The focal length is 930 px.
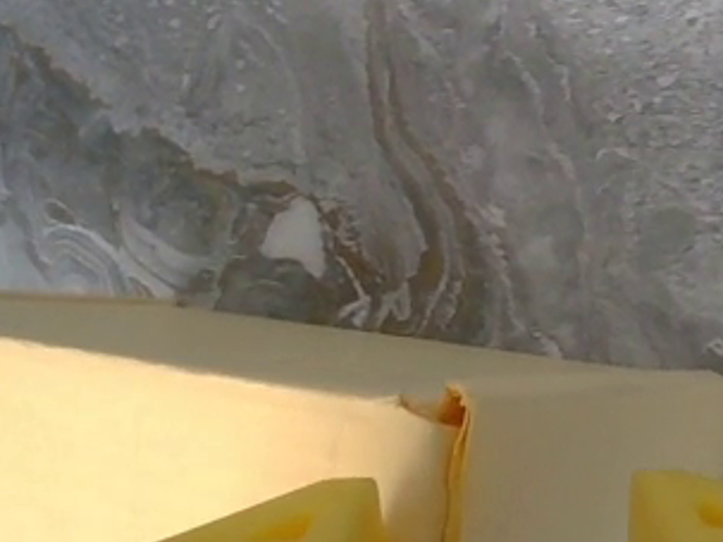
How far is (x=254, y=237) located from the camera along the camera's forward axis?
0.252m

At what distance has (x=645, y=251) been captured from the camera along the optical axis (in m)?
0.188

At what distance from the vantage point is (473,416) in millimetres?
95

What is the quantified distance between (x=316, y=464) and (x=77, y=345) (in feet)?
0.146

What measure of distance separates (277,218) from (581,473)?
0.146 m

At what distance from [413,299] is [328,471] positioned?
12.2cm

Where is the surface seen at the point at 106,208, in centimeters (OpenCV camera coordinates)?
(-7.4, -1.9, 28.8)

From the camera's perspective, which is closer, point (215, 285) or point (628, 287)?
point (628, 287)

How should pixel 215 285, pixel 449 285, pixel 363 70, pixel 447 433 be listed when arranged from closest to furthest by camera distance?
pixel 447 433
pixel 449 285
pixel 363 70
pixel 215 285

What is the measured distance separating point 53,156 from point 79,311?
0.116 m

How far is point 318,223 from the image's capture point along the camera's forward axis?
240mm

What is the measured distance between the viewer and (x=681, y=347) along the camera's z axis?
0.182 m

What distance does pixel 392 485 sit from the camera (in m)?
0.097

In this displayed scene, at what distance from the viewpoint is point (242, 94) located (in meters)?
0.260

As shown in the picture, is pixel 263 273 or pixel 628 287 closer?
pixel 628 287

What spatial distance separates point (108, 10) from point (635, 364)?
201 mm

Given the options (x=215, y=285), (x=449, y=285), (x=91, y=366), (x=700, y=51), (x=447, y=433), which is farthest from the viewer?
(x=215, y=285)

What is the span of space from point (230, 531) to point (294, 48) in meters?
0.185

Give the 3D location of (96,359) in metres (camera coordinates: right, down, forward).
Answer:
(-0.032, 0.011, 0.123)

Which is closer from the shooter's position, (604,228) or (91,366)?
(91,366)

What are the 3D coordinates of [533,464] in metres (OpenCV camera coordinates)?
(0.019, 0.022, 0.106)

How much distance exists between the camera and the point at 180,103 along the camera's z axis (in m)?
0.274

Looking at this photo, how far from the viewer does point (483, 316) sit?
210 millimetres
